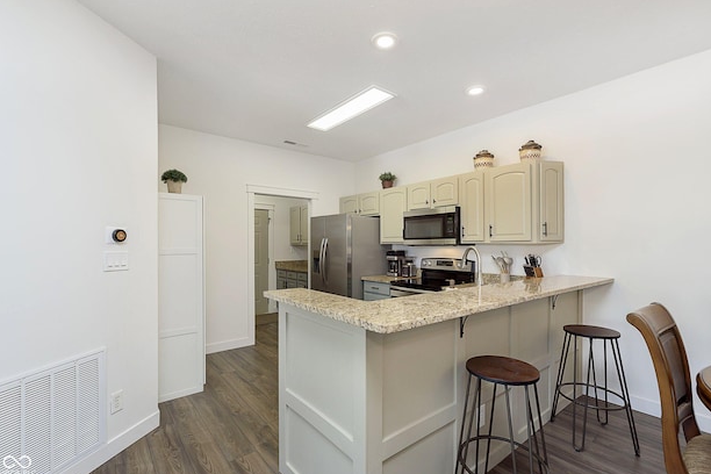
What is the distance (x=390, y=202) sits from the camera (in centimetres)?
442

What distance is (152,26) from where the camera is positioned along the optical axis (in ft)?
6.75

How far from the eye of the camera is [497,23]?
1985 millimetres

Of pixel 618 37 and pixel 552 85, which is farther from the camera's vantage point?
pixel 552 85

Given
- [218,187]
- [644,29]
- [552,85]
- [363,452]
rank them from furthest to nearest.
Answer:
[218,187] → [552,85] → [644,29] → [363,452]

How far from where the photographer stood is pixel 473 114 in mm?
3452

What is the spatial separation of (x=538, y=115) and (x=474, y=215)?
1.14m

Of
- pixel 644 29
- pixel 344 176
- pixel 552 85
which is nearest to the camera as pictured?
pixel 644 29

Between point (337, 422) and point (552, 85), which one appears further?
point (552, 85)

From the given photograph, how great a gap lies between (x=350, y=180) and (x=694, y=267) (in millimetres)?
4252

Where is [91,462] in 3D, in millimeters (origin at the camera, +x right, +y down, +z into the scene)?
(-1541, 1319, 1929)

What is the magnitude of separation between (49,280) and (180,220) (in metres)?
1.21

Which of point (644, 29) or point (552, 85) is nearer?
point (644, 29)

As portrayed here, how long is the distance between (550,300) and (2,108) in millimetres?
3527

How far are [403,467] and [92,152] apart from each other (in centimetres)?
244

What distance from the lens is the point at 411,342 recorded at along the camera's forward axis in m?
1.57

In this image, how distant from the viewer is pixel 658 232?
8.16ft

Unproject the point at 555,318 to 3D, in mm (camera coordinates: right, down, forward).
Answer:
(1622, 663, 2616)

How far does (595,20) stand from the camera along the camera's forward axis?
1956 millimetres

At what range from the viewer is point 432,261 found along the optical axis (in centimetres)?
422

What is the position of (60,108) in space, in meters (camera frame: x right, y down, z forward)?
(-1.61, -0.70, 1.81)

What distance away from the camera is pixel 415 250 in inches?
180

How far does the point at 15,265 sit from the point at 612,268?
3992 millimetres
